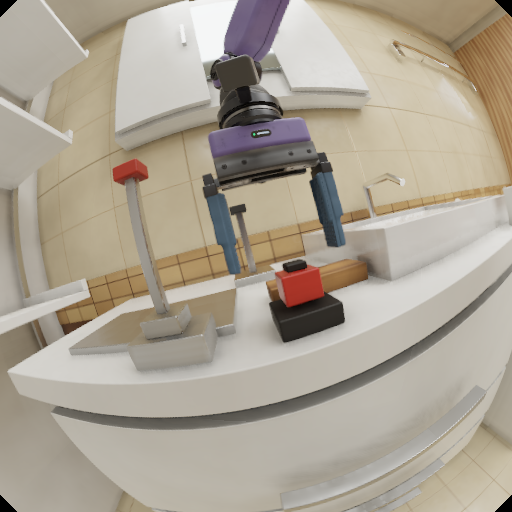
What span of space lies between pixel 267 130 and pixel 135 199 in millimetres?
136

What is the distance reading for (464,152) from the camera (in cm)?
70.9

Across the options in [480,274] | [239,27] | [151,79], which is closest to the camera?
[239,27]

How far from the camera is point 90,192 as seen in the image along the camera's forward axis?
0.600 metres

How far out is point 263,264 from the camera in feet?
2.164

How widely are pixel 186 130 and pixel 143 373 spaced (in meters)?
0.725

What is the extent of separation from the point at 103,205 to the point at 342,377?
2.716 ft

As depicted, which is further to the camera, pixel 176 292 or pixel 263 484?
pixel 176 292

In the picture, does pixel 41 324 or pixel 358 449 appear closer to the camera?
pixel 358 449

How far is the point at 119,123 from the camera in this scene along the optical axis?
488 mm

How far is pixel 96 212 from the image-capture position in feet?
1.996

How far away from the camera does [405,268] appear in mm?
229

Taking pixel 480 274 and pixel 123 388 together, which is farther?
pixel 480 274

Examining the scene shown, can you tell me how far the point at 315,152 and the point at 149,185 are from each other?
62.3 centimetres

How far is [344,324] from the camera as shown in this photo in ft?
0.561

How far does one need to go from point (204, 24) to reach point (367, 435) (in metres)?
1.283

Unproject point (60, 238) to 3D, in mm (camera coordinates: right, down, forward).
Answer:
(-801, -72, 599)

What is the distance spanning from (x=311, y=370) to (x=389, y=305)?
10.0cm

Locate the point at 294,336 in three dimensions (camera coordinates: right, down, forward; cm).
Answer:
(3.3, 6.9, 16.9)

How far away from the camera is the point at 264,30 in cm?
12.9

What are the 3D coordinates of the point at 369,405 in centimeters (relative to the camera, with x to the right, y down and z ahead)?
(12.6, 16.6, 16.9)

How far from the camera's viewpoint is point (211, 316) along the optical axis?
0.210 m

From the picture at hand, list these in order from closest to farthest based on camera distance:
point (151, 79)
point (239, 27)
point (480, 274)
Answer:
point (239, 27)
point (480, 274)
point (151, 79)
